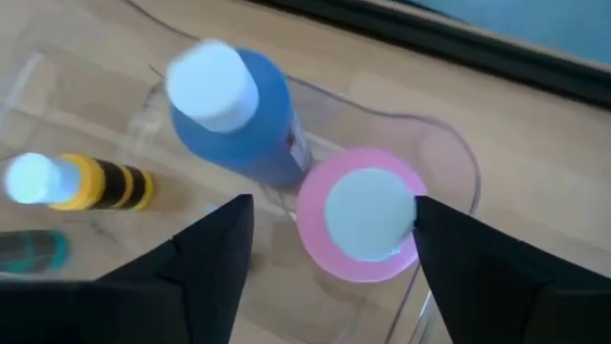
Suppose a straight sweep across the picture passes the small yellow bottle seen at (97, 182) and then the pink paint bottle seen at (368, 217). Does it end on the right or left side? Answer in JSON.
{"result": "right"}

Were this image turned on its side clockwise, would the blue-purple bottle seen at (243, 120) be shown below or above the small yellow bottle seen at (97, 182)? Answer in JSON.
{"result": "below"}

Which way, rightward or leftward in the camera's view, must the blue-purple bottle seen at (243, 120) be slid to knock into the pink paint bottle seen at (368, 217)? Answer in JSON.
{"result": "rightward"}

